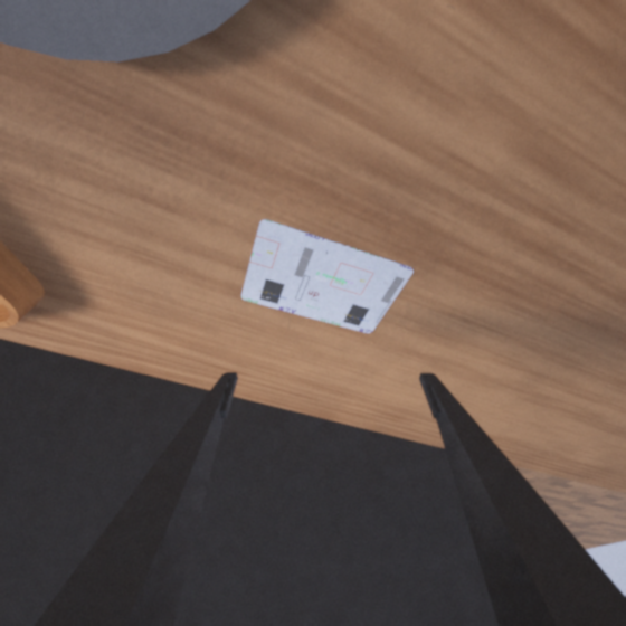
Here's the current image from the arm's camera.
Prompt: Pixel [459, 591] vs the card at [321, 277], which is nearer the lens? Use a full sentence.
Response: Comparing how far pixel [459, 591] and the card at [321, 277] are from the camera, the nearer is the card at [321, 277].

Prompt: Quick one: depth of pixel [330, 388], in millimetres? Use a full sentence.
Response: Measured from the camera, pixel [330, 388] is 244 mm away.

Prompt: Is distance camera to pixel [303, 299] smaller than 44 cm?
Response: Yep

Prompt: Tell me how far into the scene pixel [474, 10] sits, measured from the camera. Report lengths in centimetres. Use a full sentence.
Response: The range from the camera to pixel [474, 10] is 10 cm.

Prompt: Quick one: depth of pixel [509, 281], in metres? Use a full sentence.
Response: The depth of pixel [509, 281] is 0.17 m.

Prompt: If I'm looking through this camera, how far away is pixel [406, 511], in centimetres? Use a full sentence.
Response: The estimated depth of pixel [406, 511] from the camera is 49 cm.

